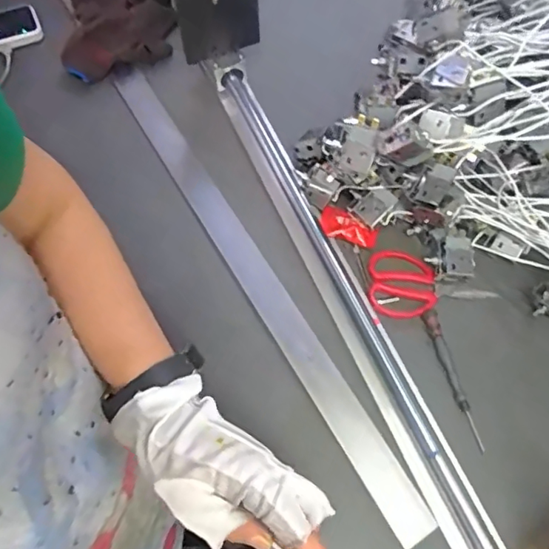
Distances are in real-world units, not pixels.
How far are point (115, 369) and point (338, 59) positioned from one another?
1.972 feet

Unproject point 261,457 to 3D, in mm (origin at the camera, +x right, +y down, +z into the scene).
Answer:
(-8, 114, 336)

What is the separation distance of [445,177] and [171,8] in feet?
1.589

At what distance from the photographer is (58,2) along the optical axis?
75.4 centimetres

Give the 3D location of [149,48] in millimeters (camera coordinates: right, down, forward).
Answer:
(-174, -315, 710)

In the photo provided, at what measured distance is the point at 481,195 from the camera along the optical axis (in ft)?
1.864

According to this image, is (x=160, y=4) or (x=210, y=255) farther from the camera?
(x=160, y=4)

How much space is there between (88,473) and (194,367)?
0.093 m

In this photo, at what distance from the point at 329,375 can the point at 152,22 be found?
0.537 m

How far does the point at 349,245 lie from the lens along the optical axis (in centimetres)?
59.4

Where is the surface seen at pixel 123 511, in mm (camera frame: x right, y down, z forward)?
(-120, 188, 432)

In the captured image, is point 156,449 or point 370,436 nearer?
point 156,449

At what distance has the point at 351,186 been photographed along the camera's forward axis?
22.66 inches

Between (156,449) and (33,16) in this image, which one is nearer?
(156,449)

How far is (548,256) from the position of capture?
540mm

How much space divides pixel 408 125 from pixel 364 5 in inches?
14.99

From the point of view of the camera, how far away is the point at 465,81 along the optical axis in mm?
464

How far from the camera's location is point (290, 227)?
60.5 centimetres

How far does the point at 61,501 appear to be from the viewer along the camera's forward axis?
1.039 ft

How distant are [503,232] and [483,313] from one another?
0.092 meters

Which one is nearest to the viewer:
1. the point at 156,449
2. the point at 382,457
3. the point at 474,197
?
the point at 156,449

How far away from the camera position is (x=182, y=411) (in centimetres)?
35.0

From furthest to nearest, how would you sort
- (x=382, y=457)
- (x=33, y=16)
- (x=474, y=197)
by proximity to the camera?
(x=33, y=16) → (x=474, y=197) → (x=382, y=457)
